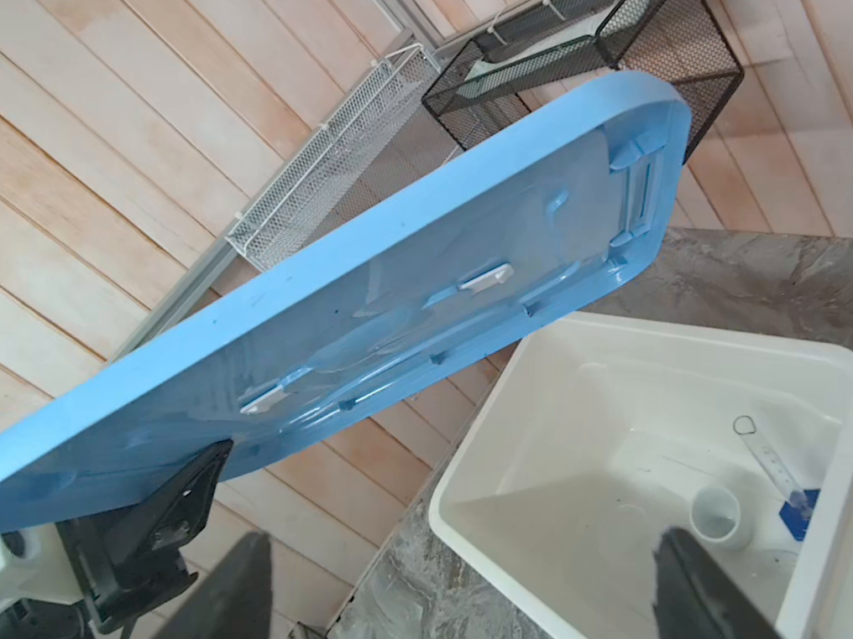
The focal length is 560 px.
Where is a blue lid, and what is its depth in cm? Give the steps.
Position in the image: (531, 223)
Edges: (24, 528), (687, 133)
Apparent size = sqrt((687 - 24)**2 + (528 - 133)**2) = 772 px
True size ~ 33.2 cm
Depth = focal length * true size / apparent size = 560 * 33.2 / 772 = 24.1 cm
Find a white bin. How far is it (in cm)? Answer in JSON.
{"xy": [599, 440], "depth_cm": 62.5}
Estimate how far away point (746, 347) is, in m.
0.408
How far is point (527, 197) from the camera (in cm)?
20.2
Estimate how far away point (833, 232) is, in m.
0.625
